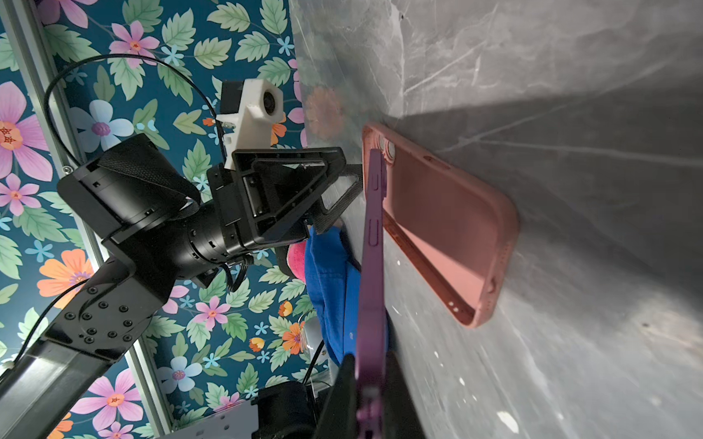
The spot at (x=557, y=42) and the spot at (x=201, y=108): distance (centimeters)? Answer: That's roughly 59.8 cm.
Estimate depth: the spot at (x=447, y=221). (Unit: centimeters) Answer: I'd say 15.4 cm.
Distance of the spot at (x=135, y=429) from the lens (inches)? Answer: It's roughly 26.2 in from the lens.
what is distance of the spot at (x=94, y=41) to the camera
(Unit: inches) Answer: Its depth is about 18.5 in.
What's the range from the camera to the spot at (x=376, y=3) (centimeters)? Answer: I'd say 19.1 cm.
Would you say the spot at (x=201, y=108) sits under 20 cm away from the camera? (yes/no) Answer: No
